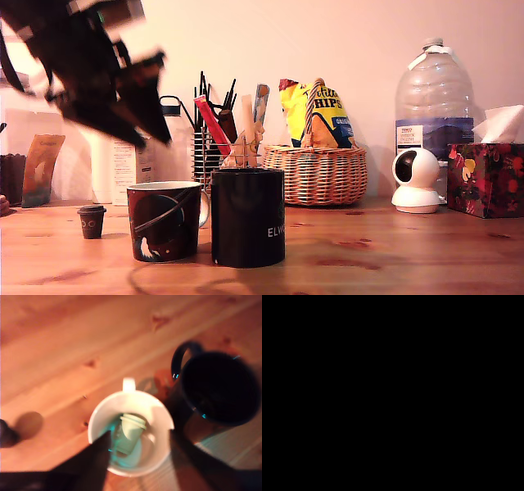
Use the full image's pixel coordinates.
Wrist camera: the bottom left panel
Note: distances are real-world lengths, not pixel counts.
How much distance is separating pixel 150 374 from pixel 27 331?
21.5 centimetres

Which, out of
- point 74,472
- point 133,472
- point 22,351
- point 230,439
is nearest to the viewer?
point 74,472

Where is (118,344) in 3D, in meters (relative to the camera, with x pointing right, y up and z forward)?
(-0.019, 0.082, 0.312)

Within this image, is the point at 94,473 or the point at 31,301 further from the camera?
the point at 31,301

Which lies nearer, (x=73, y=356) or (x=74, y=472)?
(x=74, y=472)

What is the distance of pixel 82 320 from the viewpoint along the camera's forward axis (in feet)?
1.07

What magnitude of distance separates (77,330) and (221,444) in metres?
0.29

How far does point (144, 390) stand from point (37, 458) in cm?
17.0

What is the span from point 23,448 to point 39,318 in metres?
0.22

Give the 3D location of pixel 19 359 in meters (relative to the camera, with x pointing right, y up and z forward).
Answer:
(-0.170, 0.052, 0.288)

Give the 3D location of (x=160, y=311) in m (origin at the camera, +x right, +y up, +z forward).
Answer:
(0.056, 0.153, 0.347)

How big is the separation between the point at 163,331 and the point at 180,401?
7.12 inches

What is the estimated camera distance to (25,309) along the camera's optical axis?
326mm

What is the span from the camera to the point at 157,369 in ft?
0.98

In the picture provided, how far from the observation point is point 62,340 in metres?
0.31

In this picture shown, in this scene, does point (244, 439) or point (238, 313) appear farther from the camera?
point (238, 313)

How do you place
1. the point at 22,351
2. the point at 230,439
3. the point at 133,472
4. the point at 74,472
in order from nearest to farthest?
the point at 74,472
the point at 133,472
the point at 230,439
the point at 22,351

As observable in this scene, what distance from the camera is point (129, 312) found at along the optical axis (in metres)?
0.34

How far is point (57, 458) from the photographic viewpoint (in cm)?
23.7

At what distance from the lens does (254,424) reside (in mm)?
272

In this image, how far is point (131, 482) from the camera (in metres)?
0.23

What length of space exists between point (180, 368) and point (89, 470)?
0.740ft

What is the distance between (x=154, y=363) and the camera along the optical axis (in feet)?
0.99
